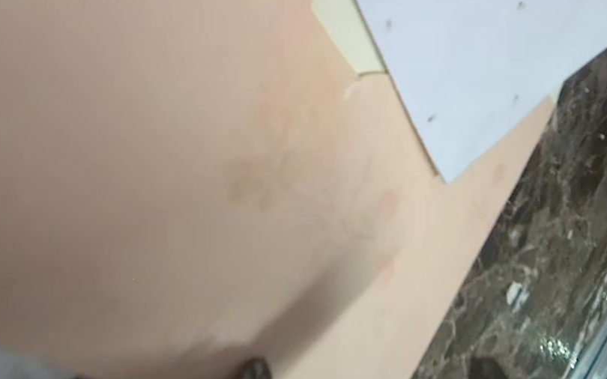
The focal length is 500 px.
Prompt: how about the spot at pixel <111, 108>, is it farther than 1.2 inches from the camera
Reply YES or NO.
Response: YES

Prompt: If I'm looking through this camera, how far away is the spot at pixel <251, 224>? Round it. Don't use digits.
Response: four inches

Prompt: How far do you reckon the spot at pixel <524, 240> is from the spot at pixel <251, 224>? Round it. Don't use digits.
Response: four inches

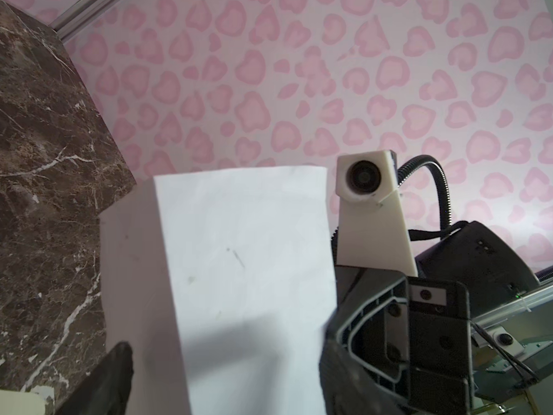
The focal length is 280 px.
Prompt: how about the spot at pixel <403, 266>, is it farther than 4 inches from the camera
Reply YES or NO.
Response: YES

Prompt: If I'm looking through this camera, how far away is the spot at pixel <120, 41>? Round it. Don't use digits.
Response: twenty-three inches

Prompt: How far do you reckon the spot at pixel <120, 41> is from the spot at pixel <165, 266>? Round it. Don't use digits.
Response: twenty-nine inches

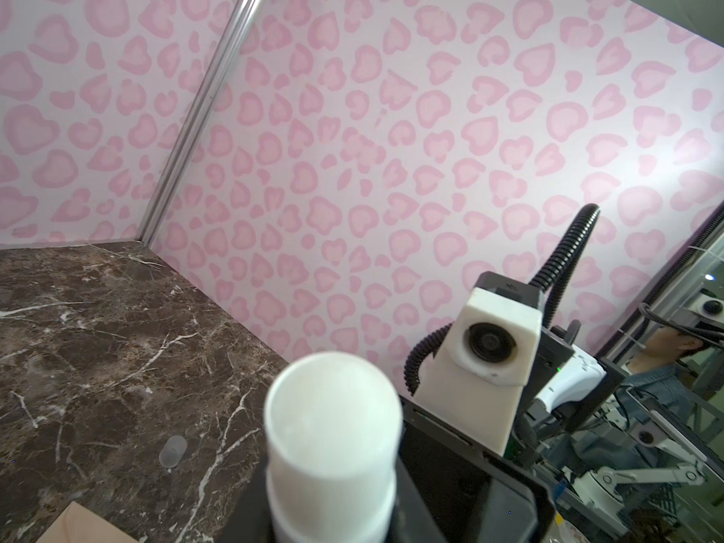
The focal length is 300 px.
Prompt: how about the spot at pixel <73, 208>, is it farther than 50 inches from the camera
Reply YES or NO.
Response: NO

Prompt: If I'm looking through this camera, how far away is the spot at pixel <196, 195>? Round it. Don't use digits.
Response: twenty-nine inches

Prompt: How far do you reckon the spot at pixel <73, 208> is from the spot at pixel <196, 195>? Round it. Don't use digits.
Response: ten inches

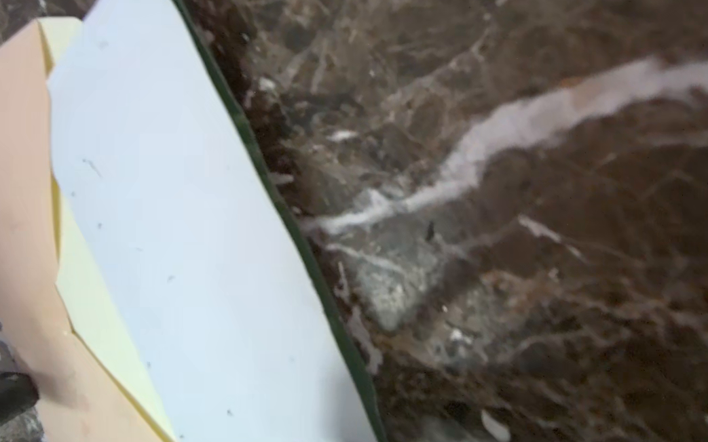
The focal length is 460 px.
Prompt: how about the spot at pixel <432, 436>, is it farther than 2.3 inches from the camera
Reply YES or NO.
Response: YES

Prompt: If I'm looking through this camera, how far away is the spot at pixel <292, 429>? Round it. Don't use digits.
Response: five inches

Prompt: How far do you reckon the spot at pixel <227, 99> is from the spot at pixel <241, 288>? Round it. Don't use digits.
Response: two inches

